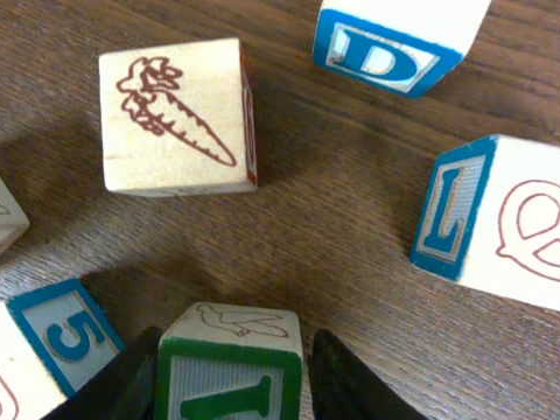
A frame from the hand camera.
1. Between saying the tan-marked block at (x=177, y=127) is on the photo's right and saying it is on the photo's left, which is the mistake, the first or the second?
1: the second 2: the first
2
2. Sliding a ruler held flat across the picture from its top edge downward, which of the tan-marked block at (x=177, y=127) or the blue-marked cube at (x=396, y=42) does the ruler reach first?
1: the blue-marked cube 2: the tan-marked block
1
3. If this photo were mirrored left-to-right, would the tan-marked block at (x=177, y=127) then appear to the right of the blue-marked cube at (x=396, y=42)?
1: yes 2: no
1
